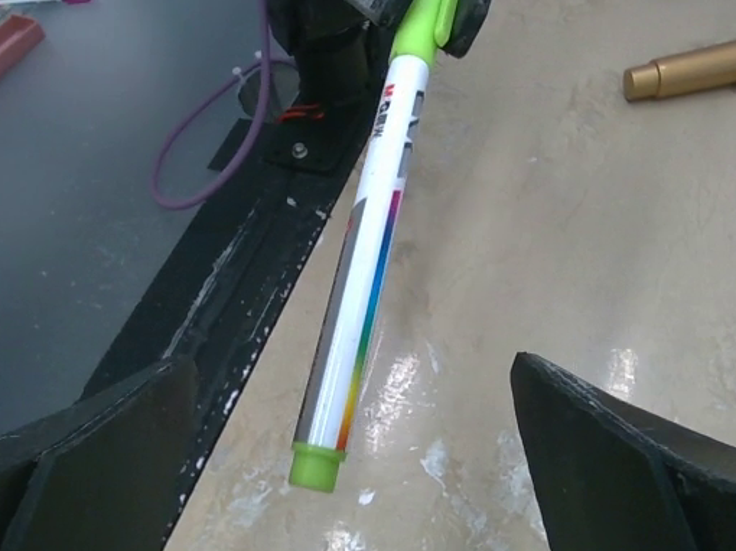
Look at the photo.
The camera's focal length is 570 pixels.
The spot at pixel column 348, row 404 lies at roughly 10.1cm from the camera.
The camera is separated from the spot at pixel column 732, row 381 by 34.5cm.
The distance from the camera to the spot at pixel column 716, row 430 comes out to 33.0cm.
Comparing the spot at pixel column 593, row 289 with the spot at pixel column 717, row 80, the nearer to the camera is the spot at pixel column 593, row 289.
The distance from the camera to the spot at pixel column 133, row 163 comes out to 52.8cm.
